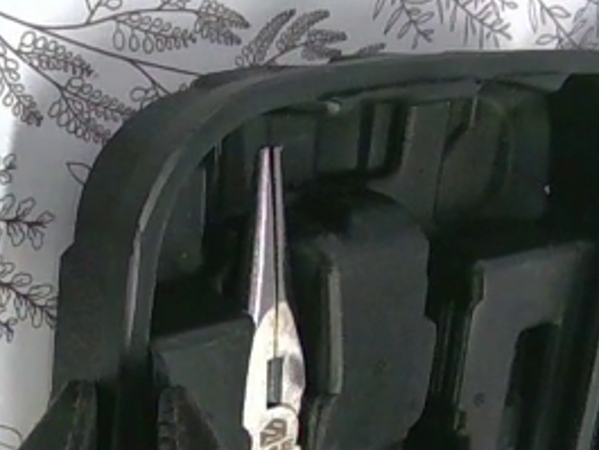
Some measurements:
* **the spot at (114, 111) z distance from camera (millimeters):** 159
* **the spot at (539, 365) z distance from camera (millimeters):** 233
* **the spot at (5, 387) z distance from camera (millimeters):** 156
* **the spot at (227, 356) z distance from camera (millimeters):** 159
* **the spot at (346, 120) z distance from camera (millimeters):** 186
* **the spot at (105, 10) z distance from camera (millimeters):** 153
